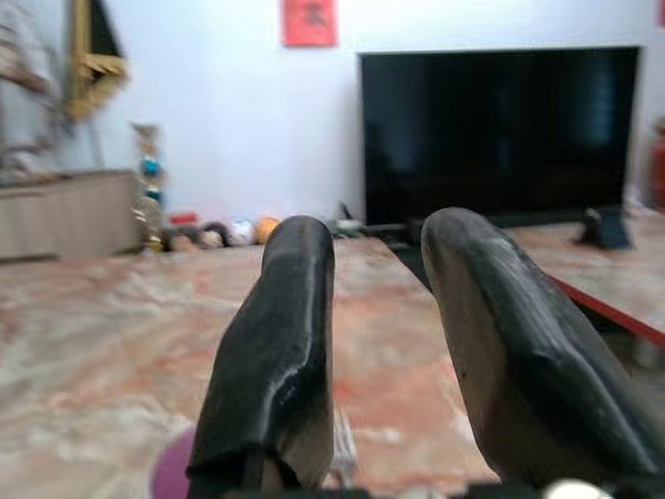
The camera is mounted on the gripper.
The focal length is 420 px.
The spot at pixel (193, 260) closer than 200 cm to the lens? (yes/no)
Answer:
Yes.
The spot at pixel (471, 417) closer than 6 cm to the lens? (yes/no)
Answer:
No.
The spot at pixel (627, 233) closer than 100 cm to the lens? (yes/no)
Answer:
Yes.
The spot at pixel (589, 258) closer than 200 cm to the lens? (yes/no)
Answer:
Yes.
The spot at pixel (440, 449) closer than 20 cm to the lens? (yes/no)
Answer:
No.
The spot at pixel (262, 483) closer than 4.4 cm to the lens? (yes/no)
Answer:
No.
